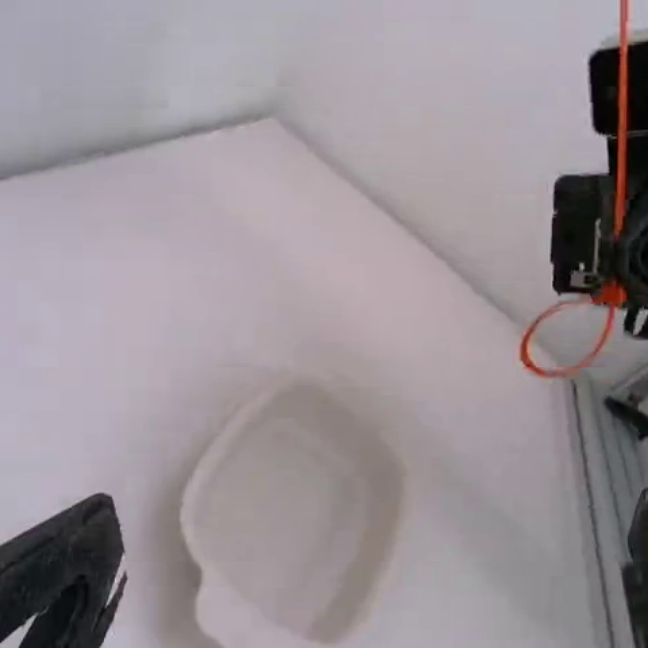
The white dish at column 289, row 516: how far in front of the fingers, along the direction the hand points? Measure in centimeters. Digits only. 21.1
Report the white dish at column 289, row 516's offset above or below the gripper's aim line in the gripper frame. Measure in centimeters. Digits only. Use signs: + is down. 21.5
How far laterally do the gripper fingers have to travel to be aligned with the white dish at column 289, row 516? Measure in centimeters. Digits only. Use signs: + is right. -6.2
